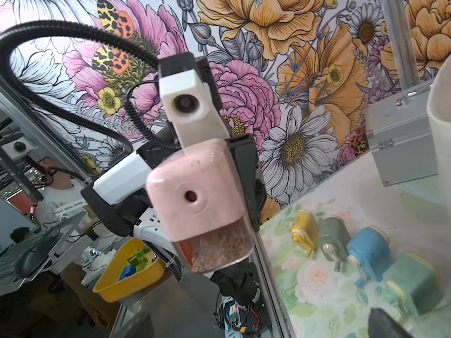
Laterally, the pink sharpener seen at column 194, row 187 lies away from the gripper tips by four centimetres to the left.
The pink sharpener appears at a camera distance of fifteen centimetres.
